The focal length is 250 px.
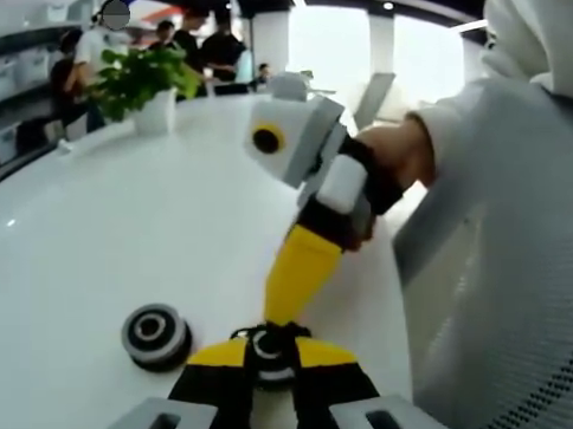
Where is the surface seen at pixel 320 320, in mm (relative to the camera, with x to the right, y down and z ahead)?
(23, 70, 154)

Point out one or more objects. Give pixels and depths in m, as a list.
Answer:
- wheel (274,357): 0.110 m

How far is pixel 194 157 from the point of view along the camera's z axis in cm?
43.3

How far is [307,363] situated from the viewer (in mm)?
86

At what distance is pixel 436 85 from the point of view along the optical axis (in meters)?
3.950

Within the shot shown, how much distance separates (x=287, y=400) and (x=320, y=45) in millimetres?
5489

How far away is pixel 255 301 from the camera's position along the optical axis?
16.6 centimetres

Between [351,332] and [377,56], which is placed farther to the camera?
[377,56]

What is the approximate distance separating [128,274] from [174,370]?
0.337 ft

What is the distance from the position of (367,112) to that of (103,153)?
943 mm

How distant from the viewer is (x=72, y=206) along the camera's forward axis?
0.283 metres

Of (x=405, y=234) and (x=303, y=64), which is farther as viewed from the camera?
(x=303, y=64)

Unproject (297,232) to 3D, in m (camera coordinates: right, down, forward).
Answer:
(0.005, 0.009, 0.121)

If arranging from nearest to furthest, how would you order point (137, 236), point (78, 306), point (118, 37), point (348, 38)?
point (78, 306) → point (137, 236) → point (118, 37) → point (348, 38)

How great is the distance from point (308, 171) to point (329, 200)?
0.076m

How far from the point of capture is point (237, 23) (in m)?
1.571

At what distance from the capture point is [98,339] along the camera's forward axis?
0.397ft

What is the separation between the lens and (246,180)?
0.344 metres
